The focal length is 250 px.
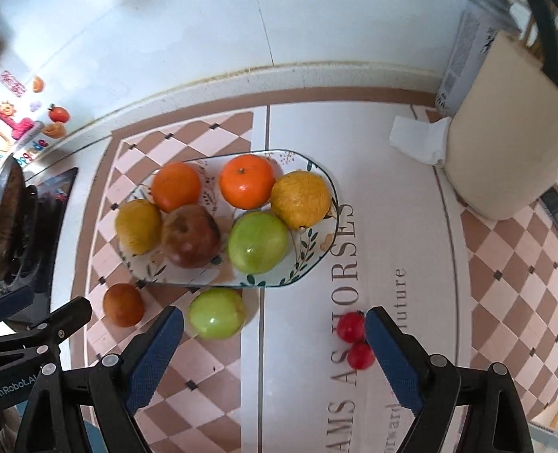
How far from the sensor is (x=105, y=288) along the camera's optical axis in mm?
288

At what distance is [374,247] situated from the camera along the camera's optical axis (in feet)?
0.837

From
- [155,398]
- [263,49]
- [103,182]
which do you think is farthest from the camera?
[103,182]

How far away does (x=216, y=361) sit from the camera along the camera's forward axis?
0.237 metres

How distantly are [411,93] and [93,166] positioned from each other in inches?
23.83

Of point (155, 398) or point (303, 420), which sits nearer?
point (303, 420)

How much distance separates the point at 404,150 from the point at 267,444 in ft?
1.302

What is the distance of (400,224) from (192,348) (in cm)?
27.9

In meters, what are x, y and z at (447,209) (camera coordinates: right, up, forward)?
(0.210, 0.024, 0.255)

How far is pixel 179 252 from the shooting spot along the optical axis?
222 millimetres

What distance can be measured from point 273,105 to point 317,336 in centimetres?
32.3

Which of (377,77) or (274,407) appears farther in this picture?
(377,77)

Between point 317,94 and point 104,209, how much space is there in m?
0.393

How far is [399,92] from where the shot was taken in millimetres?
326

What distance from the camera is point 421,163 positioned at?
28.0 centimetres

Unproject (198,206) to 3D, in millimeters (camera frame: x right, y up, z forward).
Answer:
(-81, 21, 240)

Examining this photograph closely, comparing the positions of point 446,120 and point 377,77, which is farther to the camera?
point 377,77

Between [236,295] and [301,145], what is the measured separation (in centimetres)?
20.6

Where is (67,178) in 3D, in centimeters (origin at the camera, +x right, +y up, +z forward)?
(-46.5, 11.6, 38.7)

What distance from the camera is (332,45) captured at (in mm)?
279

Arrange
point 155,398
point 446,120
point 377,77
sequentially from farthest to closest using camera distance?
point 377,77 → point 446,120 → point 155,398

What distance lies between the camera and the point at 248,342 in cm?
24.0

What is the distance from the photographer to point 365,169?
28.7 cm
